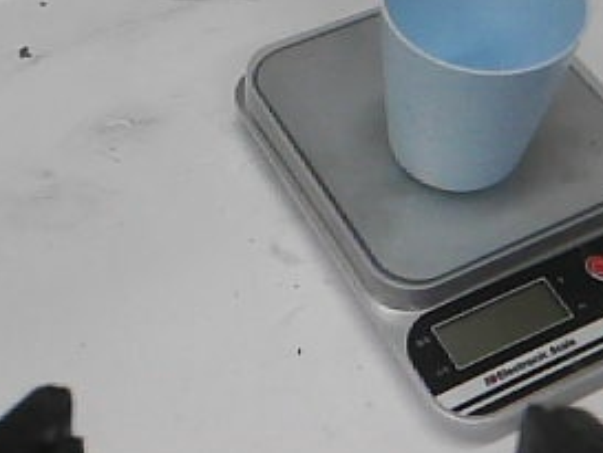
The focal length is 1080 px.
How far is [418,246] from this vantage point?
426 mm

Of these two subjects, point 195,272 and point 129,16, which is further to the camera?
point 129,16

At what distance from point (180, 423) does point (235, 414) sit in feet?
0.071

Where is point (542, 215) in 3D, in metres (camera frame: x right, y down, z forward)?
(0.098, -0.004, 0.437)

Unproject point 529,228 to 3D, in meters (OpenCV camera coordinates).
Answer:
(0.091, 0.001, 0.433)

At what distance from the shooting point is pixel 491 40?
0.442 m

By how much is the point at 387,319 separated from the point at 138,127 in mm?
163

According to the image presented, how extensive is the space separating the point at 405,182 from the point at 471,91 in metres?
0.076

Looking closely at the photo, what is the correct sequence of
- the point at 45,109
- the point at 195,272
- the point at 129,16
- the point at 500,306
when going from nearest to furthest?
the point at 500,306, the point at 195,272, the point at 45,109, the point at 129,16

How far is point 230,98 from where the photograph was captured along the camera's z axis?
1.717 ft

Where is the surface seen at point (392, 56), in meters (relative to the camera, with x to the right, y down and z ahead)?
(0.033, -0.062, 0.391)

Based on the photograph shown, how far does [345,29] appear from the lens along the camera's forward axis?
499 millimetres

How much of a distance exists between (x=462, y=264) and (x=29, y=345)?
0.177 m

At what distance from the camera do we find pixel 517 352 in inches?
16.40

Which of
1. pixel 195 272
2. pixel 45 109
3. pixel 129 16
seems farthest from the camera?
pixel 129 16

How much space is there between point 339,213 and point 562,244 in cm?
9.3

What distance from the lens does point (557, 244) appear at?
441 millimetres

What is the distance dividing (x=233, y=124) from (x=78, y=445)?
40.8 cm

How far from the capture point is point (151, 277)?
461 mm

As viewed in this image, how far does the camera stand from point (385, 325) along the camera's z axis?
0.424 m

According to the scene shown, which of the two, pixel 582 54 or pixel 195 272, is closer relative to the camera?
pixel 195 272

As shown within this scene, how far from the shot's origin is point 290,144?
45.7cm
